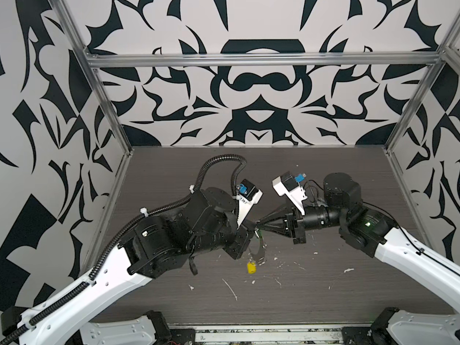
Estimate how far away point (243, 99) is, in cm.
109.6
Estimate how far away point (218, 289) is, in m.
0.848
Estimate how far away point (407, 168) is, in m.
1.161
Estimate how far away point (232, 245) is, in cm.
54.3
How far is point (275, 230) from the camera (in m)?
0.619
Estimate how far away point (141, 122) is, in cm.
116.9
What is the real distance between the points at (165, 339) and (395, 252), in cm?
54.5
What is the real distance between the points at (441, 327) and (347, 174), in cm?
33.1
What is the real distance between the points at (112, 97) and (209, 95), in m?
0.375
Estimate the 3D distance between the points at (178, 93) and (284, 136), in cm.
48.5
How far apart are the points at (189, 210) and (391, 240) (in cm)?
36.8
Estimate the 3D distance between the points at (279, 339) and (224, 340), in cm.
15.2
